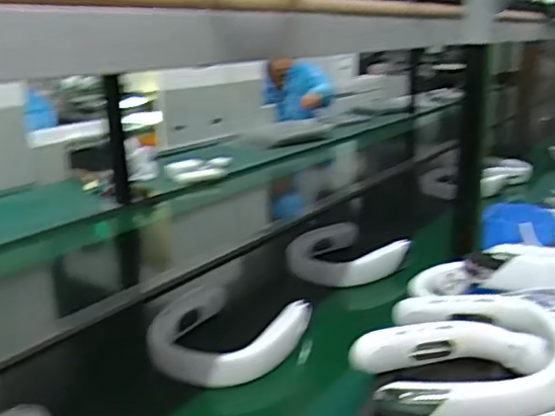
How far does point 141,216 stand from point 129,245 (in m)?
0.163

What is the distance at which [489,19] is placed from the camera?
3.330ft

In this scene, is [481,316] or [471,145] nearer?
[481,316]

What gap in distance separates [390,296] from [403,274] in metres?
0.050

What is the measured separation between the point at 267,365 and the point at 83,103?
2227 millimetres

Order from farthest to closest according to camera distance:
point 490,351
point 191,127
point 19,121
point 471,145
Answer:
point 191,127 > point 19,121 > point 471,145 > point 490,351

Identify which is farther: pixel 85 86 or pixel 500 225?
pixel 85 86

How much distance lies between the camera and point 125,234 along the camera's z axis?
1604mm

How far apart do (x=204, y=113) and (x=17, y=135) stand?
763 mm

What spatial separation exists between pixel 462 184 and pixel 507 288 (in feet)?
0.852

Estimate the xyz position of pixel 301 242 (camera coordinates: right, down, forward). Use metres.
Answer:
(0.046, 0.067, 1.166)

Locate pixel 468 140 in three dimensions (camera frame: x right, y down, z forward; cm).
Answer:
(32.2, -11.4, 102.0)

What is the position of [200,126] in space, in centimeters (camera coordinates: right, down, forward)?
(-29.3, -31.0, 228.7)

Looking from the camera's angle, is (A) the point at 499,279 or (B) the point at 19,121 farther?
(B) the point at 19,121

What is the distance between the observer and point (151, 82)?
2.395 m

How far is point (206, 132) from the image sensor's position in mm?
2315

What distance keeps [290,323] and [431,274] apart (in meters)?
0.258

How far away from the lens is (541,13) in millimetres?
1518

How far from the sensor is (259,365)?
794mm

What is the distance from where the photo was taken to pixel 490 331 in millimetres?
707

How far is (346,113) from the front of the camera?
115.26 inches

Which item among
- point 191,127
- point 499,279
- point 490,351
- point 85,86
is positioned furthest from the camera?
point 85,86

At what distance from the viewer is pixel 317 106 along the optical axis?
9.442ft
